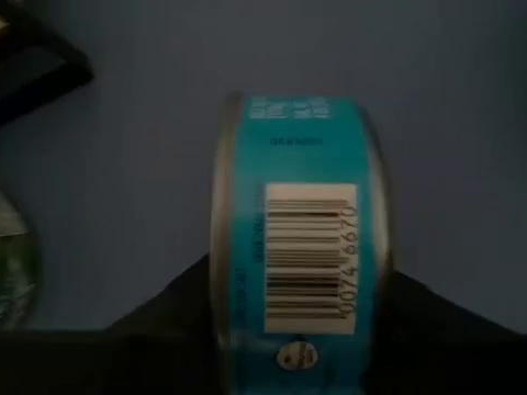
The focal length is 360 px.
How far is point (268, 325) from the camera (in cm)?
6.8
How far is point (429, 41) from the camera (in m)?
0.154
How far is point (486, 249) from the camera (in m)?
0.152
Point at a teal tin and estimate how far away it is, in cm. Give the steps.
Pixel: (300, 217)
Opposite edges: (212, 243), (388, 247)
Span in pixels = sqrt((388 - 212)**2 + (247 - 243)**2) = 176 px
Real span ~ 3.5 cm
Depth = focal length * real span / span in pixels = 360 * 3.5 / 176 = 7.2 cm
